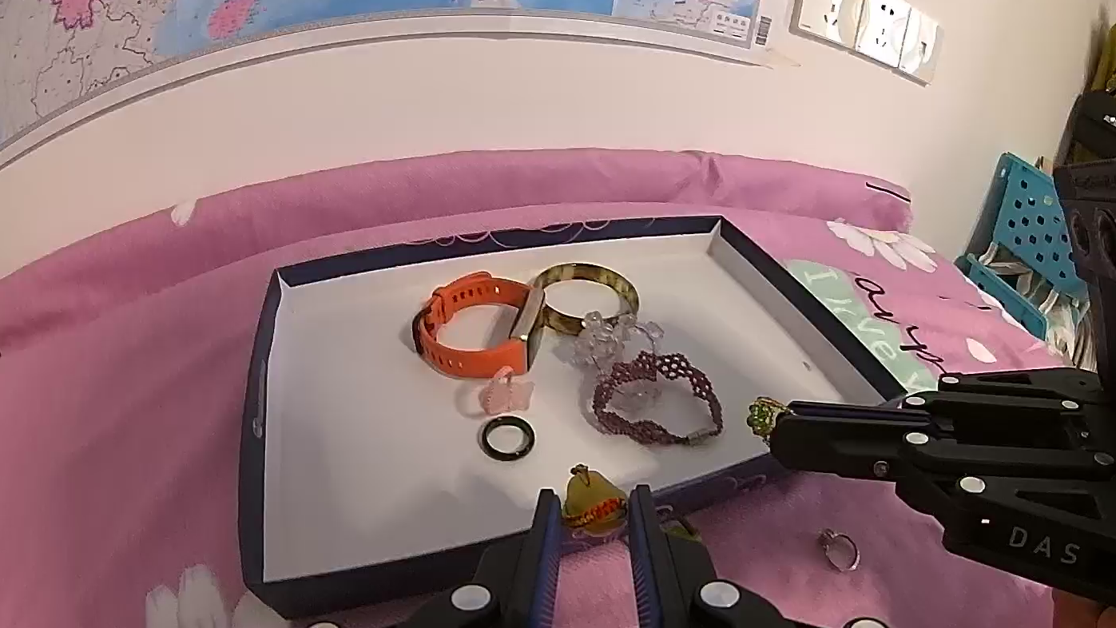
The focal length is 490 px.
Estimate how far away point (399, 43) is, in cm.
25.8
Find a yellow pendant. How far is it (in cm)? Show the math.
Position in the image: (591, 498)
Edges: (590, 537), (600, 474)
Apparent size = √((600 - 590)² + (537 - 474)²) = 64 px
Physical size ≈ 1.7 cm
Distance = focal length × physical size / apparent size = 490 × 1.7 / 64 = 13.0 cm
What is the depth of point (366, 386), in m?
0.210
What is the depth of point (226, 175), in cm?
26.2
